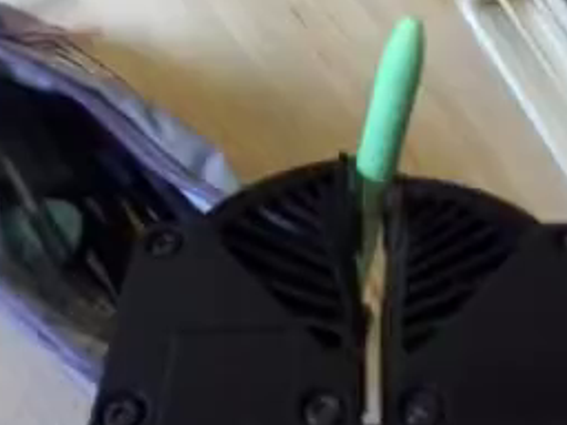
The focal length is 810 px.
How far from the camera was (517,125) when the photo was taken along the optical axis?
1.496 ft

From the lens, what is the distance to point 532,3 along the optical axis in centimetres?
46.2

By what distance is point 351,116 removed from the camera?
450 mm

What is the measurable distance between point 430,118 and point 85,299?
208 mm

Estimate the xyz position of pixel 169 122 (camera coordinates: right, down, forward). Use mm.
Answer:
(-48, -39, 352)

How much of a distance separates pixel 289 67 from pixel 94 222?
0.14m

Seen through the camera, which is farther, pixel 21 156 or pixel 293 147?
pixel 293 147

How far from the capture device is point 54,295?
0.38 m

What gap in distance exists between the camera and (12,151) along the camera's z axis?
0.40 meters

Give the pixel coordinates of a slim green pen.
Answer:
[390,98]

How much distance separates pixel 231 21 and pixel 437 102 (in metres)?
0.13

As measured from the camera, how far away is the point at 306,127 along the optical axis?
1.464 feet

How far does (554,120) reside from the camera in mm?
449

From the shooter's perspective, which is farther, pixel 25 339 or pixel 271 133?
pixel 271 133

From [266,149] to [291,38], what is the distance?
72mm

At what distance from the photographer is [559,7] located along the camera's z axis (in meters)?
0.44

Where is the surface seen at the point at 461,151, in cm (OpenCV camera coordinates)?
(10.0, -3.4, 44.8)
